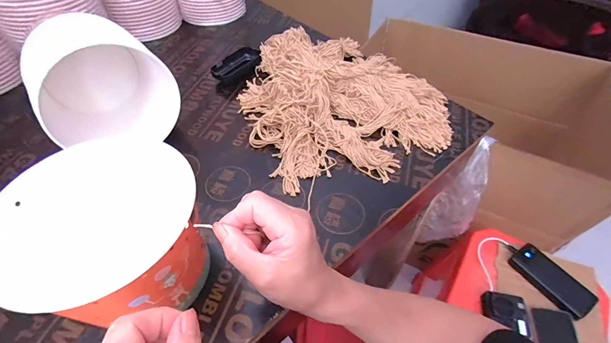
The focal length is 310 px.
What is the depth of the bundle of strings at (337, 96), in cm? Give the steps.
Opposite edges: (239, 111), (448, 111)
Physical size ≈ 36.1 cm
Size in the image = 448 − 239 = 209 px
Distance = focal length × physical size / size in the image = 310 × 36.1 / 209 = 53.5 cm
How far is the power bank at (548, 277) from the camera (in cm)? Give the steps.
Opposite edges: (509, 246), (589, 311)
Physical size ≈ 22.5 cm
Size in the image = √((589 − 509)² + (311 − 246)²) = 103 px
Distance = focal length × physical size / size in the image = 310 × 22.5 / 103 = 67.7 cm
